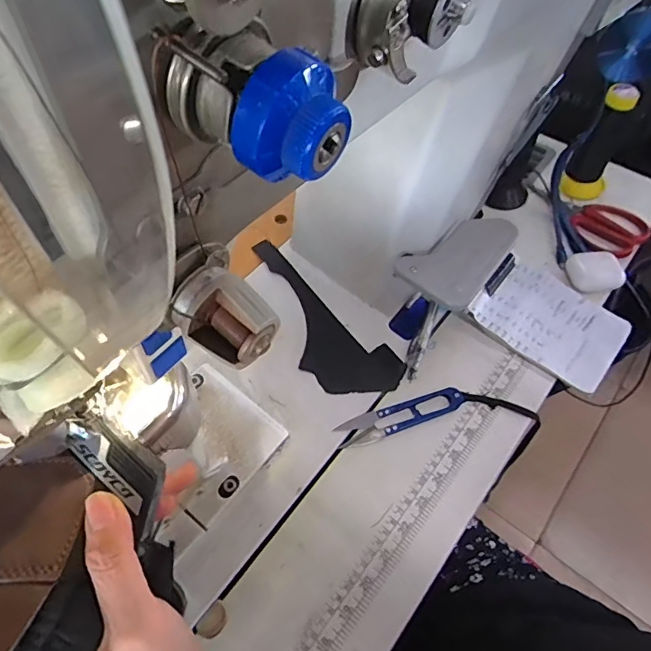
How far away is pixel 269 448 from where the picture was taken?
0.42 meters

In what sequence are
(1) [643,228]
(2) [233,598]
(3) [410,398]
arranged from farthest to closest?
(1) [643,228] → (3) [410,398] → (2) [233,598]

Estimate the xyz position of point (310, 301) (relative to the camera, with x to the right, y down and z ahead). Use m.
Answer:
(-0.015, -0.025, 0.507)

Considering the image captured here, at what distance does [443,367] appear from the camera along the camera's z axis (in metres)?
0.48

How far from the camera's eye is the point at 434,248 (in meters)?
0.43

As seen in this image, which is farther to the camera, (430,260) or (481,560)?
(481,560)

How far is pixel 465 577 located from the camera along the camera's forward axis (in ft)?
1.76

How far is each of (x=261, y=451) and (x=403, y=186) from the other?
24.3 centimetres

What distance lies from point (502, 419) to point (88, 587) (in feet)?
1.18

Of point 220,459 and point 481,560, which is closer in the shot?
point 220,459

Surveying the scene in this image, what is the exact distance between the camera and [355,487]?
0.42 metres

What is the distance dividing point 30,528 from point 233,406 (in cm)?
22.5

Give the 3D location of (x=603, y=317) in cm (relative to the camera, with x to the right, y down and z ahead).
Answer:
(29.1, -0.8, 51.8)

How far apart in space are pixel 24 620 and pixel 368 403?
12.12 inches

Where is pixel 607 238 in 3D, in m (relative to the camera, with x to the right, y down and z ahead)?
(0.337, -0.105, 0.592)

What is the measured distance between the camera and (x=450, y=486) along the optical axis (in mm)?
422

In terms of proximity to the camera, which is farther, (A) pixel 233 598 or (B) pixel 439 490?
(B) pixel 439 490

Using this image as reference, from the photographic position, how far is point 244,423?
0.43m

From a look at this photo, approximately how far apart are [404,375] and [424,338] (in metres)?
0.04

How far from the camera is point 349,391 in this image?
46.0cm

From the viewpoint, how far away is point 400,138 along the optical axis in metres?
0.34

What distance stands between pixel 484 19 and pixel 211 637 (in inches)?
16.05

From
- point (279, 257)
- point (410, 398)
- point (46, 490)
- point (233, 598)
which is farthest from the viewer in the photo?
point (279, 257)
